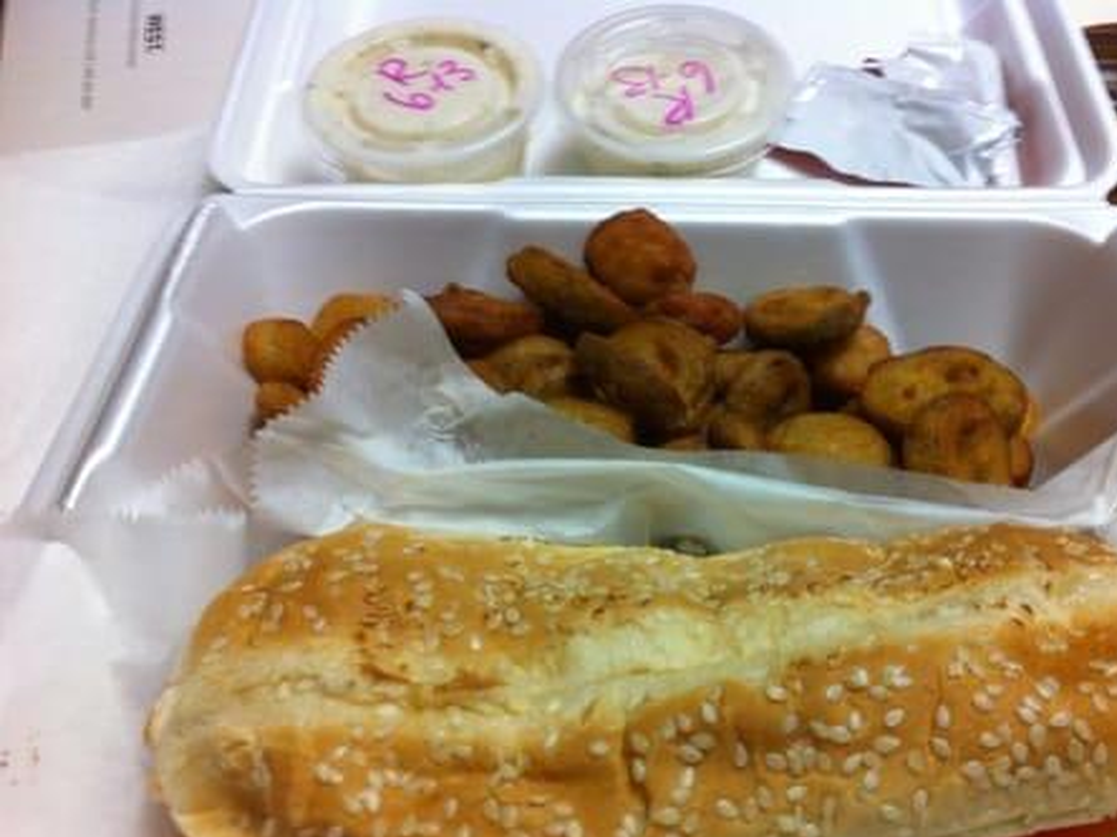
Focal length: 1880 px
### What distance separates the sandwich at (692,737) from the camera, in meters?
0.335 meters

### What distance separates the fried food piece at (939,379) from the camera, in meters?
0.409 meters

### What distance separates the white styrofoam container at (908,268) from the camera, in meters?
0.446 meters

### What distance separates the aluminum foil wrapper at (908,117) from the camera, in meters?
0.486 meters

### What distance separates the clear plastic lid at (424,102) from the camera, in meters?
0.465 meters

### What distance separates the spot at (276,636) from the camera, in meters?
0.345 meters

